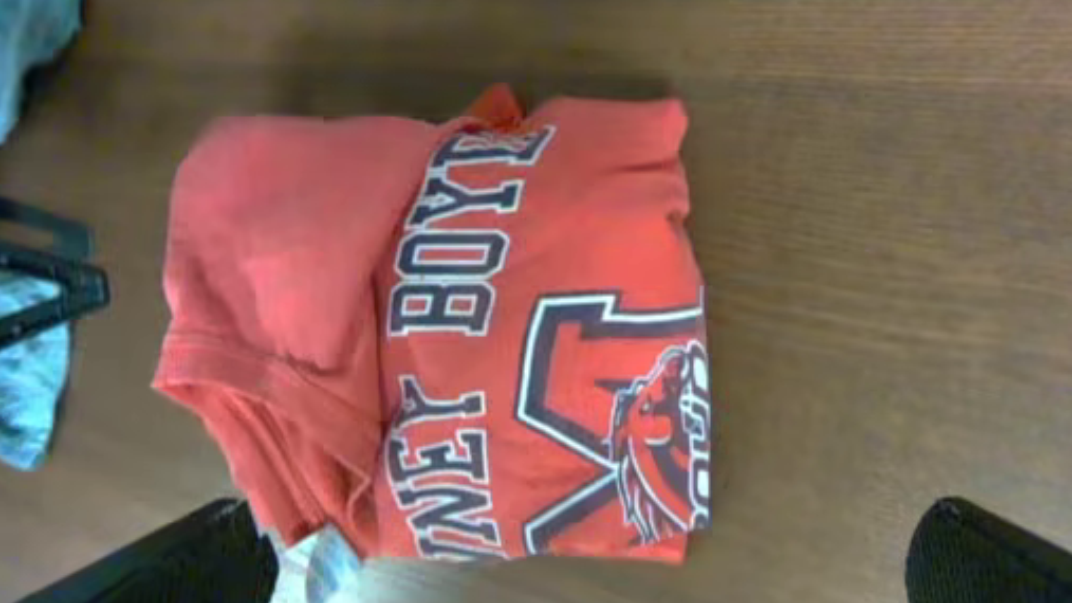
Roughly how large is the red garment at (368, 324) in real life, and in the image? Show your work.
Actual size ≈ 21.2 cm
Edge pixels: (172, 324), (703, 324)
Size in pixels = 703 - 172 = 531 px
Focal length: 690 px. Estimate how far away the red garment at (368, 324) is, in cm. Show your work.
Depth = focal length · actual size / size in pixels = 690 · 21.2 / 531 = 27.5 cm
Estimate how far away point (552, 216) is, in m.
0.251
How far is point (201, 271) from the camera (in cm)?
28.2
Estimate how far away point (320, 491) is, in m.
0.274
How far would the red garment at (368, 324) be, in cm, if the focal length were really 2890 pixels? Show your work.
Depth = focal length · actual size / size in pixels = 2890 · 21.2 / 531 = 115.4 cm
